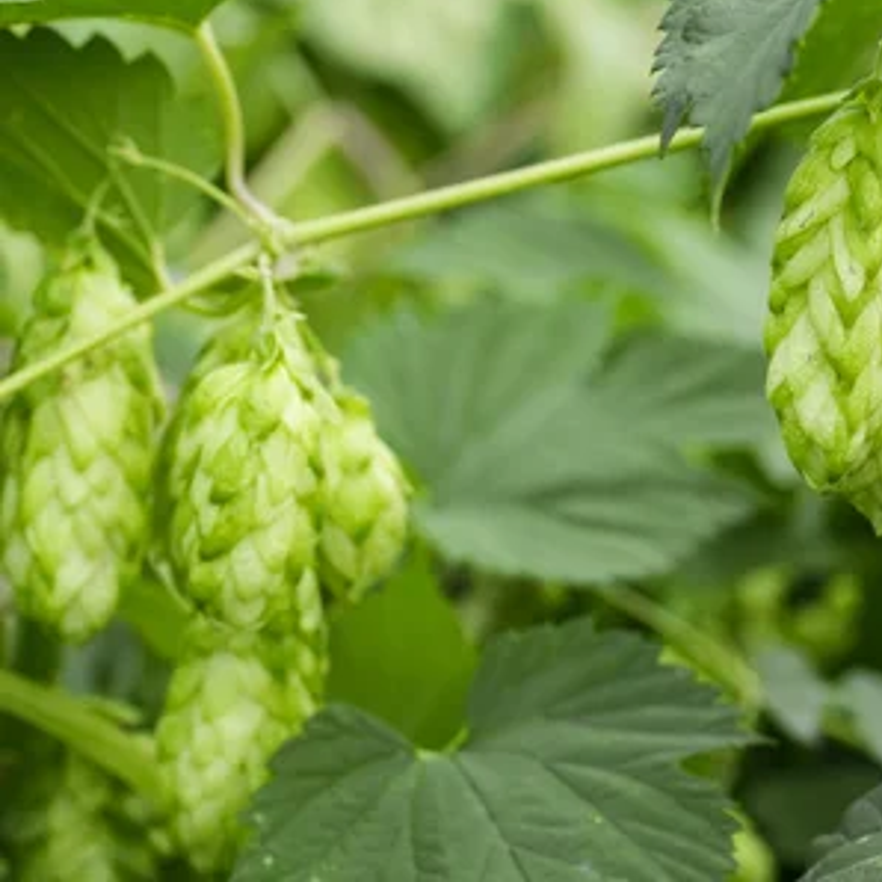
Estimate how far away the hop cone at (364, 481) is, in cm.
73.4
